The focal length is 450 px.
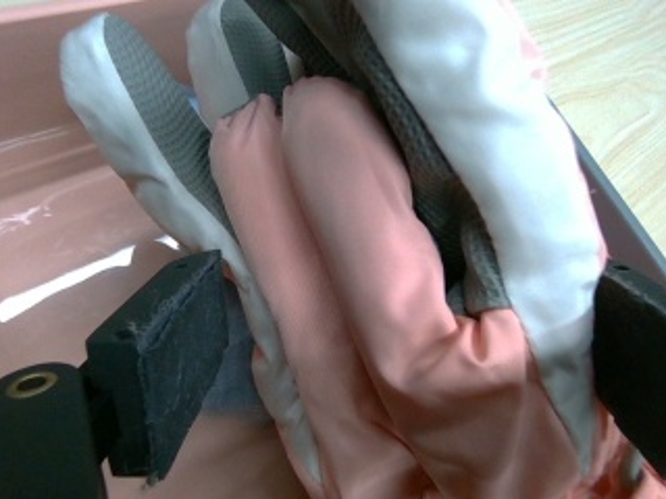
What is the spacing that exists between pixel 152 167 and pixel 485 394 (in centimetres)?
7.3

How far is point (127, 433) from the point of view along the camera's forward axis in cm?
6.8

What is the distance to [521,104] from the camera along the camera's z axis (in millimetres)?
66

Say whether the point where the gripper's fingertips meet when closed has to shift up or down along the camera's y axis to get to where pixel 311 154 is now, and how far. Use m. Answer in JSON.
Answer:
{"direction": "up", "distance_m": 0.024}

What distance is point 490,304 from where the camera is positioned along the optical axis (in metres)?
0.075

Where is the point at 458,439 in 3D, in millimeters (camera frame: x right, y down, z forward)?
(22, 32, 76)

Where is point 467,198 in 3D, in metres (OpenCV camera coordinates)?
(0.023, -0.009, 0.075)

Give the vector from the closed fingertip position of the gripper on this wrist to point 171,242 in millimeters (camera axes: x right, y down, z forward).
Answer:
(-78, -10, 67)

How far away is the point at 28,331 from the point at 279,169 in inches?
4.95

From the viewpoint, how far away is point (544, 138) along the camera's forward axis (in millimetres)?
68

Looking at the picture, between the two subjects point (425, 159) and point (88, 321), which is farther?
point (88, 321)

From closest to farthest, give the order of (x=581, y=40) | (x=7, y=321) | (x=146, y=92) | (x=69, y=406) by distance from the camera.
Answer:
(x=69, y=406) < (x=146, y=92) < (x=7, y=321) < (x=581, y=40)

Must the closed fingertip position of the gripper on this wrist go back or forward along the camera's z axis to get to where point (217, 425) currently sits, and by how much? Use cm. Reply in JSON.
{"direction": "forward", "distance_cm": 5.0}

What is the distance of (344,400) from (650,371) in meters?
0.052

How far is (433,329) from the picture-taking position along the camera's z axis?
7.4cm

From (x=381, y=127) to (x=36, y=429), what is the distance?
0.065 m

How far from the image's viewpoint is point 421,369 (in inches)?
2.92

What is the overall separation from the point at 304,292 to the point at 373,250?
0.058ft

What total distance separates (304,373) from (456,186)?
45mm

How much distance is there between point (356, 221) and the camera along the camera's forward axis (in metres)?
0.075

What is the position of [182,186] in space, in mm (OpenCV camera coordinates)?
(-30, -13, 90)

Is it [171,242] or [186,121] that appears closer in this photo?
[186,121]

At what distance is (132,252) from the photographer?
17.5 centimetres

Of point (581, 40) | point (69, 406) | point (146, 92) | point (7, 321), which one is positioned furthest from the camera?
point (581, 40)

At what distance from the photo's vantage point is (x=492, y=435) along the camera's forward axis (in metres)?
0.074

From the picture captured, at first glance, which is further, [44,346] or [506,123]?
[44,346]

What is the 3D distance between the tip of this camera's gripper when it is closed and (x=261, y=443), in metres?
0.091
